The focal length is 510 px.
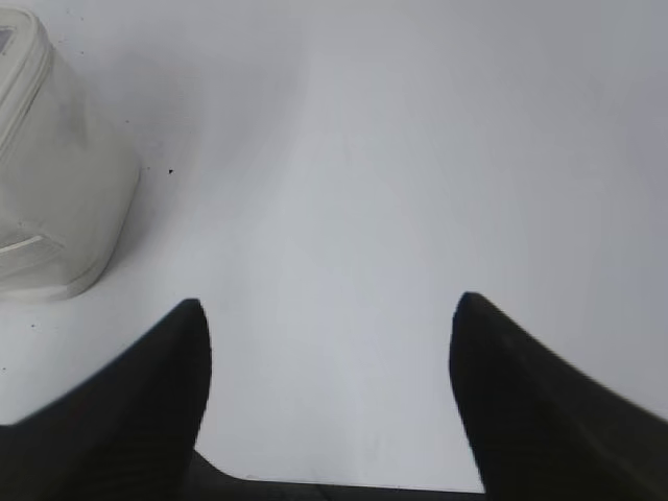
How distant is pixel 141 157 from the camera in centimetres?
41.1

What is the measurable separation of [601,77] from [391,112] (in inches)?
6.55

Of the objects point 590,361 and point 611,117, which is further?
point 611,117

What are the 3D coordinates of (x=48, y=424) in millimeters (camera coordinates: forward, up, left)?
(72, -27, 40)

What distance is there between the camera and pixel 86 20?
479 mm

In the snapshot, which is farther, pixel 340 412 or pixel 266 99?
pixel 266 99

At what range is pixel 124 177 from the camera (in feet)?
1.241

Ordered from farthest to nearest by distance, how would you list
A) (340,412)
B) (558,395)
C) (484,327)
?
(340,412), (484,327), (558,395)

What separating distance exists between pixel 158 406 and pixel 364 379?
0.248 metres

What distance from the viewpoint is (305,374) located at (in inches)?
12.94

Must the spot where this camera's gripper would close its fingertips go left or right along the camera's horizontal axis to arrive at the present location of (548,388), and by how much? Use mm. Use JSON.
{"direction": "right", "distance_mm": 34}

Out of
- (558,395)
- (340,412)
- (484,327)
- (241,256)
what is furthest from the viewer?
(241,256)

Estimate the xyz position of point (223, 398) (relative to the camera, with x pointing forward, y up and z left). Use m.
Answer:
(0.326, -0.106, 0.071)

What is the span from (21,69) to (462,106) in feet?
0.977

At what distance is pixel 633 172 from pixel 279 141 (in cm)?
26.2

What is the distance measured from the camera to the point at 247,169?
15.68 inches

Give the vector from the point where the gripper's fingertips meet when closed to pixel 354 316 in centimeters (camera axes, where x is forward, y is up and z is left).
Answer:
(22.1, -3.2, -1.3)

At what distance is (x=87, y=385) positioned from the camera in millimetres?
83

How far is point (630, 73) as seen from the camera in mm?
406

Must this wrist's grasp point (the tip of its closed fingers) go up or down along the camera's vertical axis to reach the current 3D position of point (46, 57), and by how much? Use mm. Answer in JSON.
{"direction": "up", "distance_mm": 121}

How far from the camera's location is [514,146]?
1.271 feet

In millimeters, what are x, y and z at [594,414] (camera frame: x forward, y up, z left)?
(73, -26, -36)

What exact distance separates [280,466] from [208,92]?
0.296m

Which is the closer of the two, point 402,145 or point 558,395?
point 558,395

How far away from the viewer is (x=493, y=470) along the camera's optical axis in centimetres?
9.7

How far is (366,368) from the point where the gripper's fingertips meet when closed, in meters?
0.216

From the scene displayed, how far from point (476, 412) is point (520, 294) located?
9.97 inches
